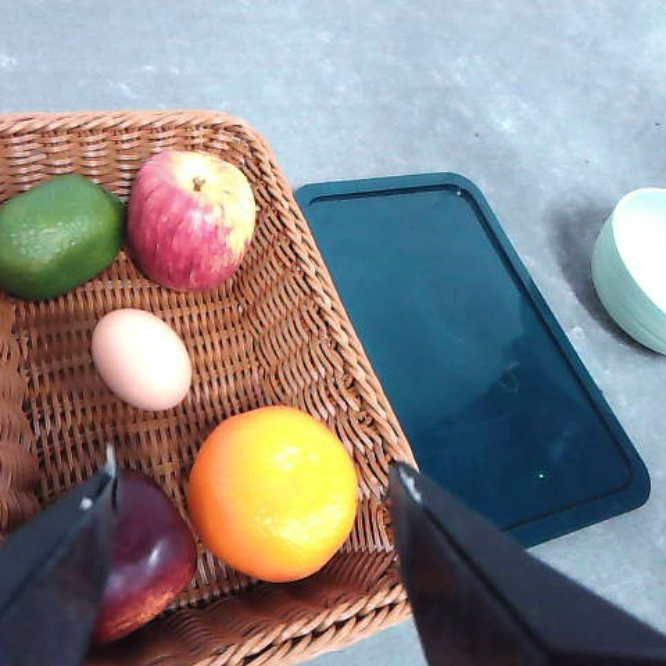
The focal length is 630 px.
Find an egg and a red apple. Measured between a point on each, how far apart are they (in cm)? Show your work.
Egg: at (142, 361), depth ≈ 30.4 cm
Red apple: at (192, 201), depth ≈ 32.4 cm
Gap in the image plane ≈ 8.4 cm
Depth gap = 32.4 − 30.4 = 2.0 cm
Straight-line distance = √(gap in the image plane² + depth gap²) = √(8.4² + 2.0²) = 8.6 cm
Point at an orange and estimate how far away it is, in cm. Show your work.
Position in the image: (272, 491)
Edge pixels: (212, 432), (332, 553)
Span in the image = √((332 − 212)² + (553 − 432)²) = 170 px
Actual span ≈ 7.5 cm
Depth = focal length × actual span ÷ span in the image = 630 × 7.5 ÷ 170 = 27.8 cm
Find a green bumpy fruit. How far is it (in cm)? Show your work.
Position in the image: (53, 236)
Edge pixels: (30, 190), (77, 285)
Span in the image = √((77 − 30)² + (285 − 190)²) = 106 px
Actual span ≈ 5.3 cm
Depth = focal length × actual span ÷ span in the image = 630 × 5.3 ÷ 106 = 31.5 cm
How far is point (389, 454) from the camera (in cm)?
30.1
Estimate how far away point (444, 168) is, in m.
0.52
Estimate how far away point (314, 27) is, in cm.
57.6
